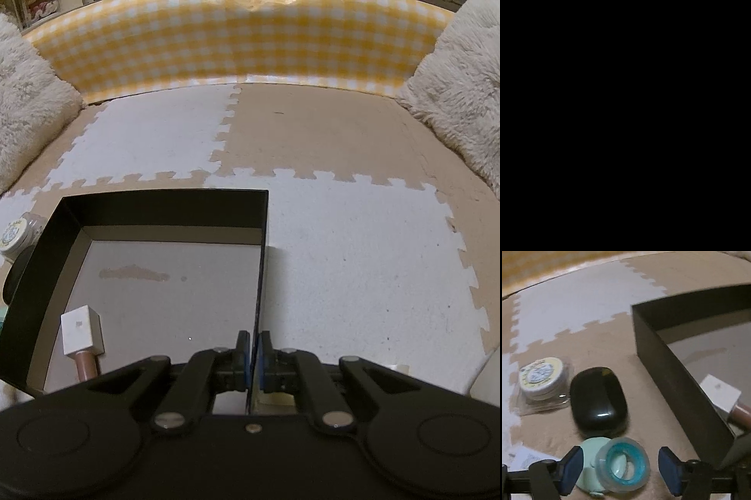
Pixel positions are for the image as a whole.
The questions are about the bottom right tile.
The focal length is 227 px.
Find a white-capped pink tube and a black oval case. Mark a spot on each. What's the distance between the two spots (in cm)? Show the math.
White-capped pink tube: pixel (725, 400), depth ≈ 19.1 cm
Black oval case: pixel (598, 403), depth ≈ 20.1 cm
Offset in the image plane ≈ 11.5 cm
Depth offset = 20.1 − 19.1 = 1.0 cm
Total distance = √(offset in the image plane² + depth offset²) = √(11.5² + 1.0²) = 11.5 cm
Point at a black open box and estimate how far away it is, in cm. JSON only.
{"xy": [679, 390], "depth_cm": 18.0}
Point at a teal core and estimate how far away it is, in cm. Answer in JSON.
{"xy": [626, 462], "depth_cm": 17.8}
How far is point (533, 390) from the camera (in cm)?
21.5
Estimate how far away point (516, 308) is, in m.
0.43
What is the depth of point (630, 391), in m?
0.24
